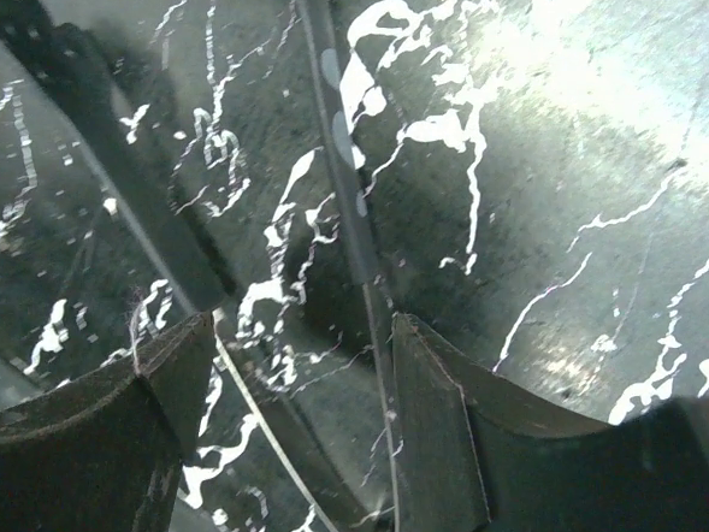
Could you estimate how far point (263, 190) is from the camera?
18.8 centimetres

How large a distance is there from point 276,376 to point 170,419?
0.322ft

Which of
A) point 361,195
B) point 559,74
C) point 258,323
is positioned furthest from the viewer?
point 258,323

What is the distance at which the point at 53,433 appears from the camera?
0.205 ft

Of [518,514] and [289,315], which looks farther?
[289,315]

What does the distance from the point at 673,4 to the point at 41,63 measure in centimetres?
19.8

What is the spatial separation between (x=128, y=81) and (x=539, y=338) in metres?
0.174

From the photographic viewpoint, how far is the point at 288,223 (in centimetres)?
18.8

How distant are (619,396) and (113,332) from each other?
7.70 inches

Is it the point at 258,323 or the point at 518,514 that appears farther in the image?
the point at 258,323

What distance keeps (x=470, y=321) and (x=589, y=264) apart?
0.042 m

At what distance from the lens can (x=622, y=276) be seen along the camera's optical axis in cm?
16.6

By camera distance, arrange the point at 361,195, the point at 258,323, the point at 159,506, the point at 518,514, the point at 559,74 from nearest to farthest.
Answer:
the point at 518,514 < the point at 159,506 < the point at 559,74 < the point at 361,195 < the point at 258,323

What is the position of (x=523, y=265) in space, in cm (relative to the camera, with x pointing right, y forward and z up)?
(5.4, 17.2, 0.0)

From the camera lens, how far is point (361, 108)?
173 millimetres

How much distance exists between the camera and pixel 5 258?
22.3cm

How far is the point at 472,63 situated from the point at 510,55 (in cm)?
1.1

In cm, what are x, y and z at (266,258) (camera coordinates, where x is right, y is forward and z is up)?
(-3.3, 19.3, 0.3)

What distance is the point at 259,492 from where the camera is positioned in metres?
0.219

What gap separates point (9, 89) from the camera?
20.4cm

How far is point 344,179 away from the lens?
0.180m

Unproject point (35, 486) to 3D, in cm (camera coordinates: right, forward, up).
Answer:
(-3.7, 5.8, -2.6)
